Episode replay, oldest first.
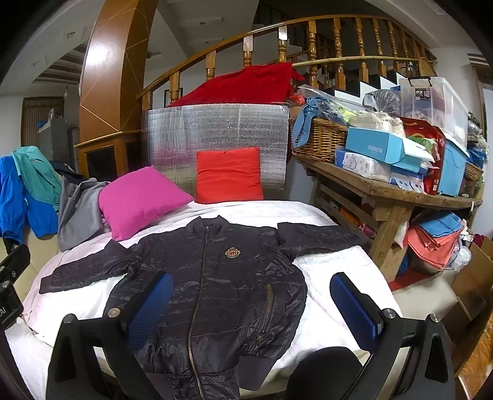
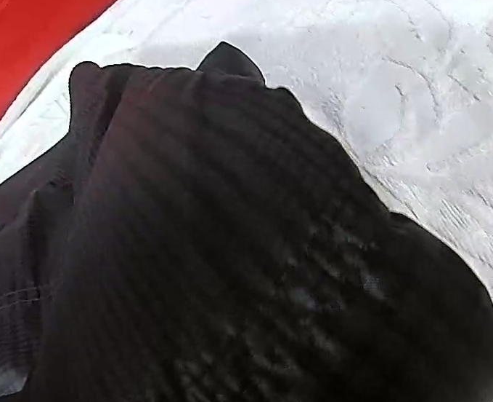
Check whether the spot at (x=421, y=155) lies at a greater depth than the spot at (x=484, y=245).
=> yes
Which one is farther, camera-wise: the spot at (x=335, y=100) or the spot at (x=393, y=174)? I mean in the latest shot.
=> the spot at (x=335, y=100)
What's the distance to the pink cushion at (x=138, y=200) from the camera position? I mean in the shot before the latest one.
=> roughly 69.0cm
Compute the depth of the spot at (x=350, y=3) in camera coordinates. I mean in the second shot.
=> roughly 24.5cm
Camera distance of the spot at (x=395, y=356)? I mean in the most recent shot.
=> roughly 7.1cm
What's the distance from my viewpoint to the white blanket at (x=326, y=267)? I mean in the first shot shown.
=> roughly 53.0cm
